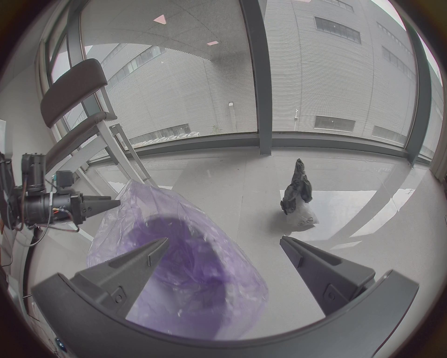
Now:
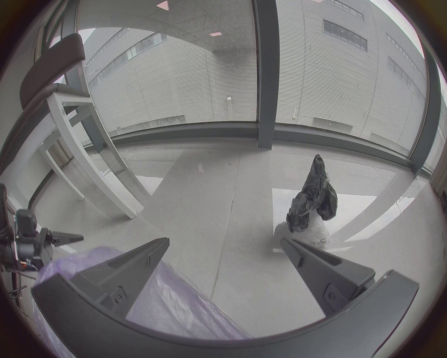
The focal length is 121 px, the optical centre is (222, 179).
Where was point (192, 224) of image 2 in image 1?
[214, 214]
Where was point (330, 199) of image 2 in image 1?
[305, 187]
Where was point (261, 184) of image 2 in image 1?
[263, 183]
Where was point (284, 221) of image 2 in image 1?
[281, 208]
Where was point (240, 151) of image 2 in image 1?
[245, 158]
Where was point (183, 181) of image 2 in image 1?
[203, 185]
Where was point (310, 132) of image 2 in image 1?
[302, 137]
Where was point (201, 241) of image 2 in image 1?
[221, 225]
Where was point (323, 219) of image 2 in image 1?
[305, 202]
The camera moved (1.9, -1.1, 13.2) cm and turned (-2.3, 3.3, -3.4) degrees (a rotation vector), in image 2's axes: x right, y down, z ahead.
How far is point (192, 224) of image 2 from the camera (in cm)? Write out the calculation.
Match in image 1: (214, 214)
Lens distortion: small
Without the rotation = (214, 214) rotated by (2.3, -3.3, 3.4) degrees = (205, 208)
Disparity in y = 208 - 224 = -16 px
Pixels from centre = 208 - 179 = 29 px
Depth = (focal length * move down - pixels from centre * move ahead) / disparity = (121 * (-1.1) - 29 * 13.2) / (-16) = (-133.1 - 382.8) / (-16) = -515.9 / (-16) = 32.2 cm
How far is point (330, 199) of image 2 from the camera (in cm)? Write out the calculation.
Match in image 1: (305, 187)
Lens distortion: too large to triangulate
Depth by eye: about 16.1 cm
